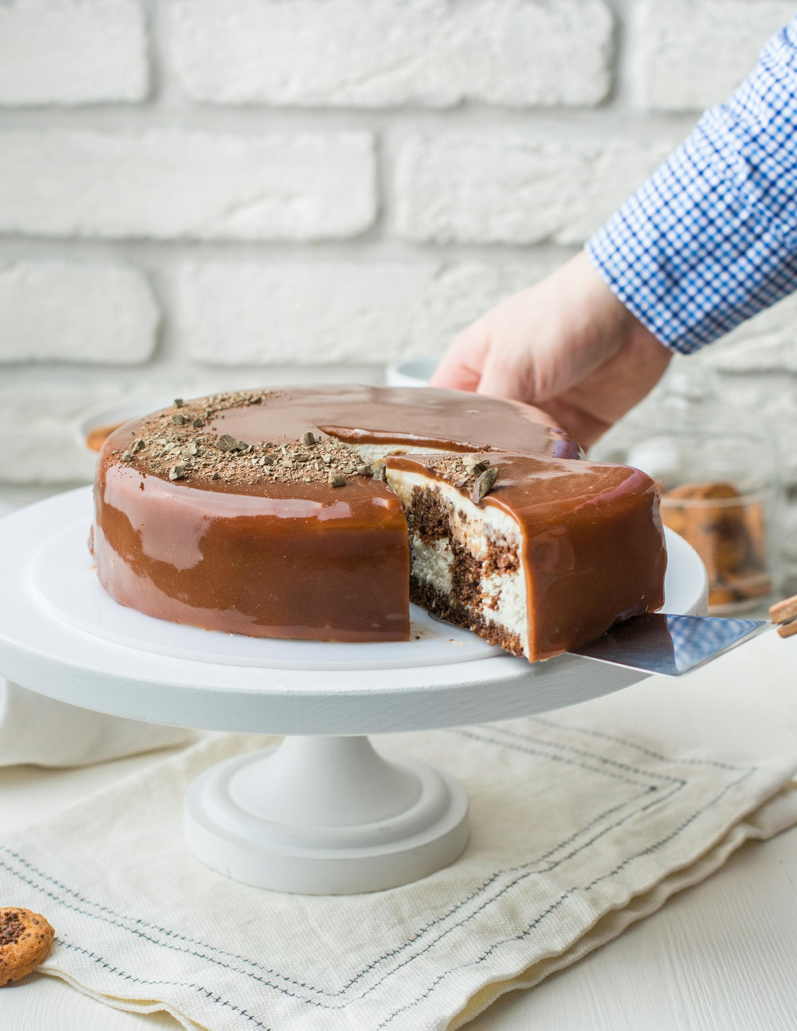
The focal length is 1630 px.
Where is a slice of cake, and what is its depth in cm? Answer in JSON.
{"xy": [529, 547], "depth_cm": 55.7}
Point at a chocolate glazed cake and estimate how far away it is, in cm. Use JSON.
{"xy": [373, 519], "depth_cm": 57.8}
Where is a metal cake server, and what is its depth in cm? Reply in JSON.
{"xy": [669, 641], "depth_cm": 55.3}
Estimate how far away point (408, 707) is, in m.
0.532
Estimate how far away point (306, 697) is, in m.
0.527
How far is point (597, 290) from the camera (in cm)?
75.8
